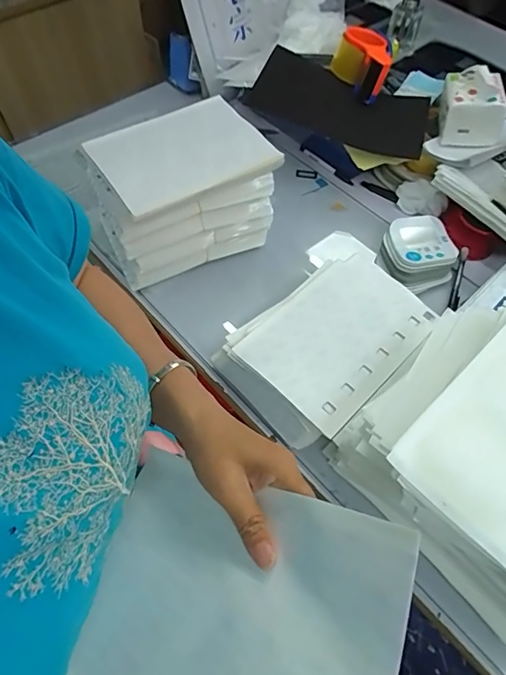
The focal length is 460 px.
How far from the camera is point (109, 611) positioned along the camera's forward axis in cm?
32.4

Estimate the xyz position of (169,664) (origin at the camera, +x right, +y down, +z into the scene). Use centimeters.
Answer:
(-5.4, 21.0, 29.4)

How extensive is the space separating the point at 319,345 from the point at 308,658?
382mm

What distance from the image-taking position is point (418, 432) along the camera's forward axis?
1.383ft

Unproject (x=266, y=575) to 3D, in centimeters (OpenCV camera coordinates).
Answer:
(0.9, 15.5, 29.9)

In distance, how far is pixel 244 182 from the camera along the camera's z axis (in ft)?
2.02

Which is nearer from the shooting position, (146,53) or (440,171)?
(440,171)

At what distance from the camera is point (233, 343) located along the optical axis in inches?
23.87

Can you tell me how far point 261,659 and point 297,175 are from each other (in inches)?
29.06

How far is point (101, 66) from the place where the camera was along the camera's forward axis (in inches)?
55.74

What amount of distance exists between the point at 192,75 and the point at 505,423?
0.83 m

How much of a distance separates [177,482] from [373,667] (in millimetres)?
183

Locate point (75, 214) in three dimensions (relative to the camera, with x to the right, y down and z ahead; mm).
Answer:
(-145, -101, 375)

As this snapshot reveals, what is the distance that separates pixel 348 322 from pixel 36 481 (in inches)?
17.80

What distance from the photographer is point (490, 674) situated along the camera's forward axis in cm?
47.1

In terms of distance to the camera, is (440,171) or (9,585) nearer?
(9,585)

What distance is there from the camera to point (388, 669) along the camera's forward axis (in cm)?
24.7

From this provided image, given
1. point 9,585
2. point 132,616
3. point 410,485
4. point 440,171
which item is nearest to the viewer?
point 9,585

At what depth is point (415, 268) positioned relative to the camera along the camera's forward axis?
26.99 inches

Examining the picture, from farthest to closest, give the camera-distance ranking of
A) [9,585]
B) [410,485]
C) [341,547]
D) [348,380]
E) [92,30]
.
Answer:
[92,30], [348,380], [410,485], [341,547], [9,585]

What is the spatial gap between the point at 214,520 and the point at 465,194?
0.61 meters

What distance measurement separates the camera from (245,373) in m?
0.59

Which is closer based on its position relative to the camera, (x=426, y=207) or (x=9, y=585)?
(x=9, y=585)
